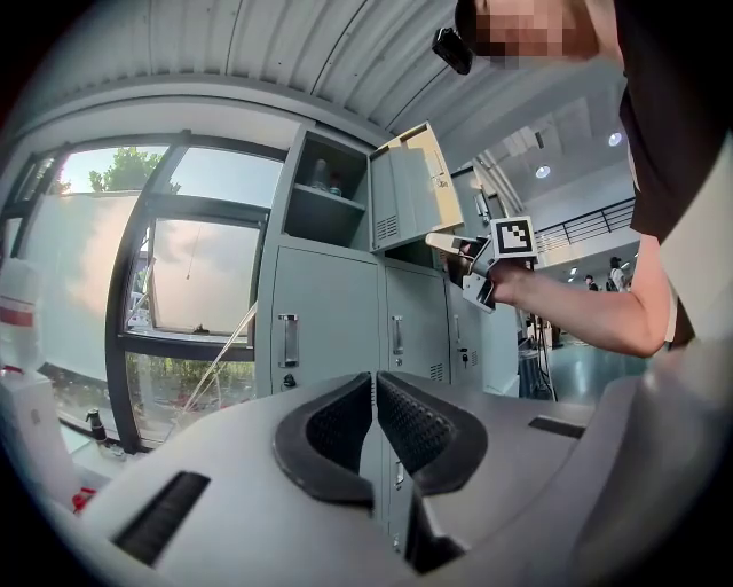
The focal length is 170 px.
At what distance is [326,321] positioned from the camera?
1.253ft

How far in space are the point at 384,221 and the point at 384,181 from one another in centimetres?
15.6

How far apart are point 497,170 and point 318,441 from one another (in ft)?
18.205

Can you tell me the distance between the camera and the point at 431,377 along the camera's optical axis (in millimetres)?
530

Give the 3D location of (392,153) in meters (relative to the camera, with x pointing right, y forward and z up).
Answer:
(0.082, 0.502, 0.471)

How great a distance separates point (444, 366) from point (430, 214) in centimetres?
51.7

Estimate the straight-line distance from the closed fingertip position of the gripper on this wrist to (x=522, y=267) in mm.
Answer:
283

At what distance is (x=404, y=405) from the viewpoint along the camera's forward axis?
0.253 feet

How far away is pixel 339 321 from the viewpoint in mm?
399

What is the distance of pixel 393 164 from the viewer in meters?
0.493

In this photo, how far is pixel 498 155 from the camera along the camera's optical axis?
114.35 inches

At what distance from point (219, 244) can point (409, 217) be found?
3.616ft

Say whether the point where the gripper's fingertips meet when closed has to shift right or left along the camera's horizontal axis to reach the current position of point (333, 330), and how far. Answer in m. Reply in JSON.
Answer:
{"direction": "left", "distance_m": 0.087}

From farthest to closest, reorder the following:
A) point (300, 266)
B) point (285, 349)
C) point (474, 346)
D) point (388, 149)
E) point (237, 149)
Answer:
point (237, 149) → point (474, 346) → point (388, 149) → point (300, 266) → point (285, 349)

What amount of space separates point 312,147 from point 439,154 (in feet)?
1.408

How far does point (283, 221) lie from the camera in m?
0.367

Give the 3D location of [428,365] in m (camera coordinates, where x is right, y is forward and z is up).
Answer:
(0.201, 0.532, -0.250)

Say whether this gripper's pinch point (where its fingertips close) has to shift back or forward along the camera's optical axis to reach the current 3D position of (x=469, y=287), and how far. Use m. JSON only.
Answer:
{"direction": "forward", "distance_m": 0.174}

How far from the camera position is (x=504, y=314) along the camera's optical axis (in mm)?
904

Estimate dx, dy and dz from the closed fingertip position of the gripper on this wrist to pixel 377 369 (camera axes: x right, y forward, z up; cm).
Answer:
(1.6, 31.9, -15.6)

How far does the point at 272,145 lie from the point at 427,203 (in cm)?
143.5

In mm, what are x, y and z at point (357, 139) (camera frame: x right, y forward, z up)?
(-87, 1179, 1260)

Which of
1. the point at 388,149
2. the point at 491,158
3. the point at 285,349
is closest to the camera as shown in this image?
the point at 285,349

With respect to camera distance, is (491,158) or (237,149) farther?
(491,158)

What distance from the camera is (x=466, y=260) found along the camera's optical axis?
29.5cm

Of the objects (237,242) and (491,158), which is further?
(491,158)

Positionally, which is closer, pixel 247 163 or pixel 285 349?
pixel 285 349
